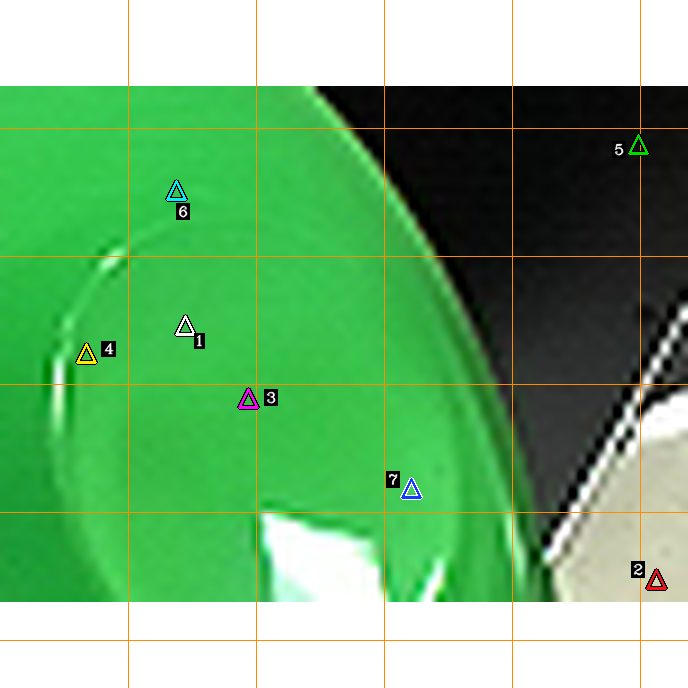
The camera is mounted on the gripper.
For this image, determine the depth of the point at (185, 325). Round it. about 7 in
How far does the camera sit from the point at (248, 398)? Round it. about 7 in
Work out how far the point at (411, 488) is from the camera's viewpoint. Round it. about 6 in
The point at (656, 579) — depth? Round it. about 28 in
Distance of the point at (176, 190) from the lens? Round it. about 7 in
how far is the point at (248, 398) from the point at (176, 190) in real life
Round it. about 2 in
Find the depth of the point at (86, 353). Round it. about 7 in
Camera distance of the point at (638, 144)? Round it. about 14 in
